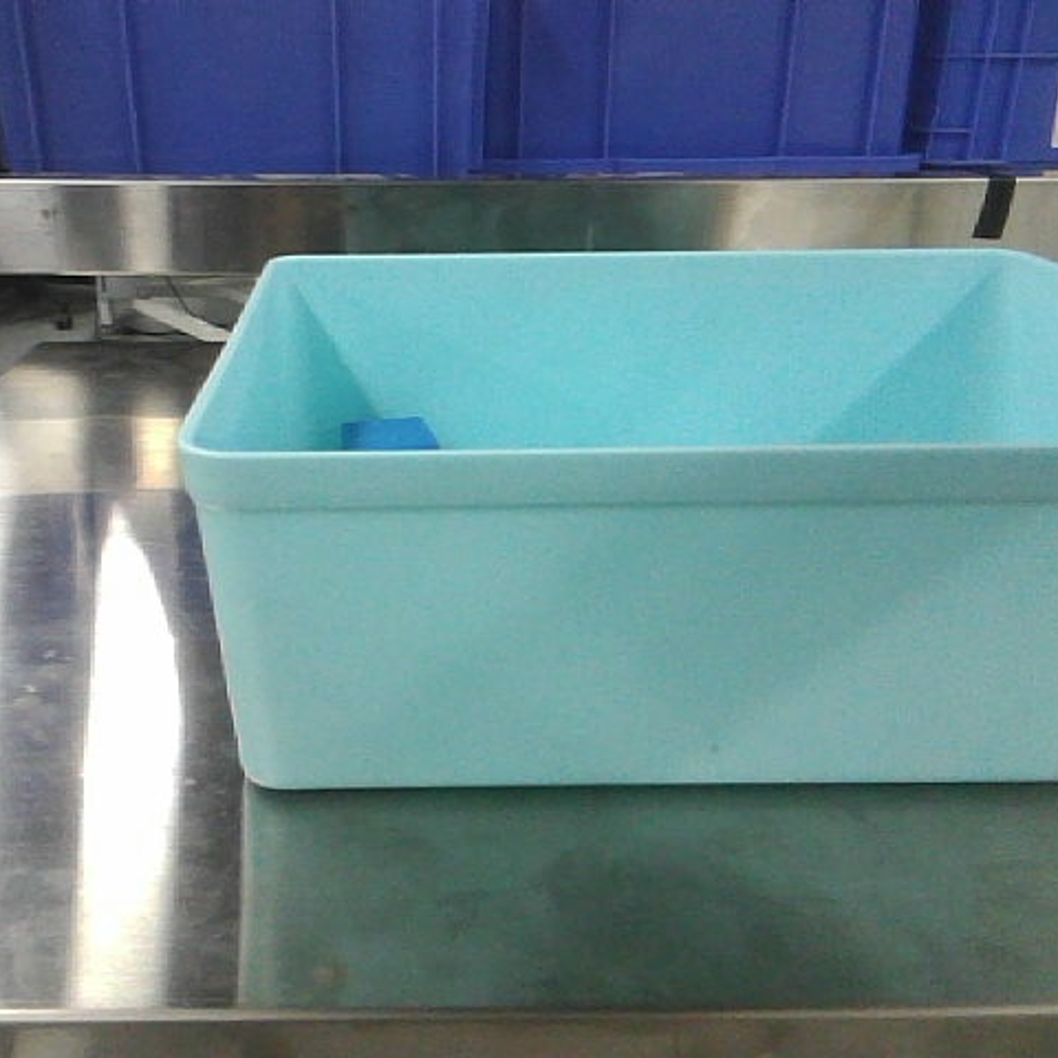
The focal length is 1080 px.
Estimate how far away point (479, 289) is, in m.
0.468
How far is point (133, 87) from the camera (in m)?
0.731
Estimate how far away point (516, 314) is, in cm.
47.0
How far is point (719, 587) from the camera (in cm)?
26.7
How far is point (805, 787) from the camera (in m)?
0.294
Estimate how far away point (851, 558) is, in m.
0.264
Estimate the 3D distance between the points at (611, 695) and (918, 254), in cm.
30.0
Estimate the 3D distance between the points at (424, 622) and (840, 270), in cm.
30.3
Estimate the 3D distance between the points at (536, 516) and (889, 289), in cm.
29.7
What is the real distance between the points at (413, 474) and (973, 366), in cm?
34.0
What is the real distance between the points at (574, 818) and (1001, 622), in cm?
12.0
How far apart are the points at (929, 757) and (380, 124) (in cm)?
58.9
